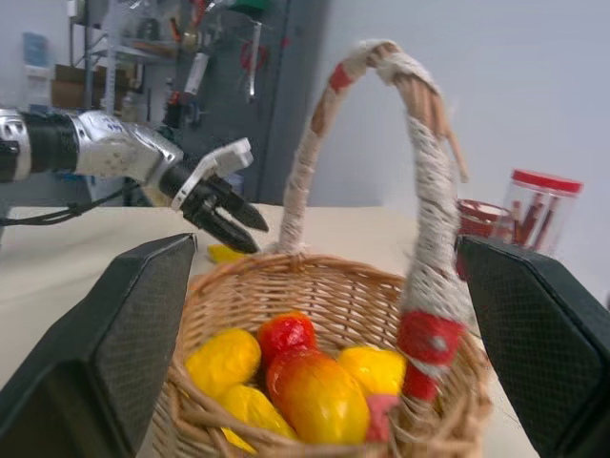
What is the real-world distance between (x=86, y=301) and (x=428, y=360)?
111 mm

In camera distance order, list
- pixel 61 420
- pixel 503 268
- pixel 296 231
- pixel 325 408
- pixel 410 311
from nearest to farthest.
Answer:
pixel 61 420, pixel 503 268, pixel 410 311, pixel 325 408, pixel 296 231

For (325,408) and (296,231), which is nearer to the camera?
(325,408)

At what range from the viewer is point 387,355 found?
270 mm

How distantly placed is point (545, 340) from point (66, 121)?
0.396m

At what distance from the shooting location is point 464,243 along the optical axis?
100 millimetres

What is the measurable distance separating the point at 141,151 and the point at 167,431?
28.2 cm

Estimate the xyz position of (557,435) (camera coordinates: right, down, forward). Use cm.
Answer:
(4.3, 3.5, 6.3)

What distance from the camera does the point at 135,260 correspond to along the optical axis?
73mm

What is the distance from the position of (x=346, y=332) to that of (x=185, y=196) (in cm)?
20.1

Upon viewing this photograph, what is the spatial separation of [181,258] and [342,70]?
171 millimetres

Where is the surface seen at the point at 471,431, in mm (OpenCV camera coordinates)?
(74, 88, 161)

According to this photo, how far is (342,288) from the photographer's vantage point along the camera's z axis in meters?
0.320

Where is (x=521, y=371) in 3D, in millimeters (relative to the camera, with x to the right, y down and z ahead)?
(42, 28, 72)

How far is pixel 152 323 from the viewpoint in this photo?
0.235ft

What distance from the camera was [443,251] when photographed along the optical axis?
136 mm

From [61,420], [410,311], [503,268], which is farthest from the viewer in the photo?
[410,311]

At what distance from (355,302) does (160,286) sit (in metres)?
0.260

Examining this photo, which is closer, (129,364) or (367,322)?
(129,364)

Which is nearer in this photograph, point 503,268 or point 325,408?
point 503,268

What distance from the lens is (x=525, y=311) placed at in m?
0.071

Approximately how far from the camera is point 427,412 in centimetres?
13.6

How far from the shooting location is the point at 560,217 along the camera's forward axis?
425 mm
